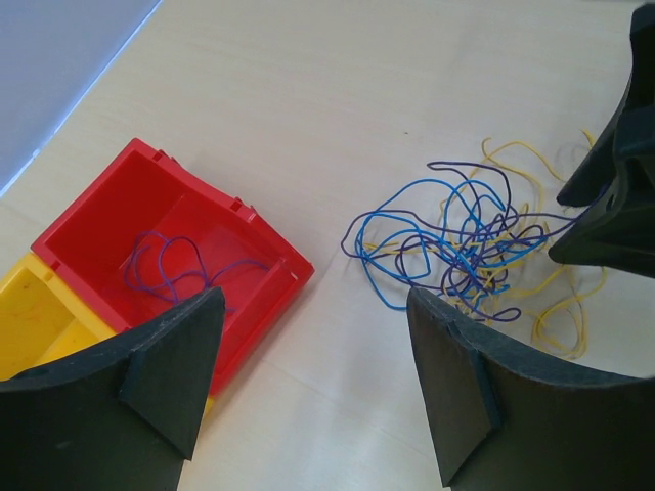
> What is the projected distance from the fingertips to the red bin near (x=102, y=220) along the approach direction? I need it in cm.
15.0 cm more.
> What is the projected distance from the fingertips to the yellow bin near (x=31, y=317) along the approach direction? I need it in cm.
8.2 cm more.
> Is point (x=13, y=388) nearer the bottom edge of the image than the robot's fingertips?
Yes.
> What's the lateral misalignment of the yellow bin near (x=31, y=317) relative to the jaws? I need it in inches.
For the yellow bin near (x=31, y=317): 9.4 in to the left.
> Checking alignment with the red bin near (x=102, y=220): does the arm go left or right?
The red bin near (x=102, y=220)? left.
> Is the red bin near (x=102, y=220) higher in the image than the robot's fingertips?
Yes.
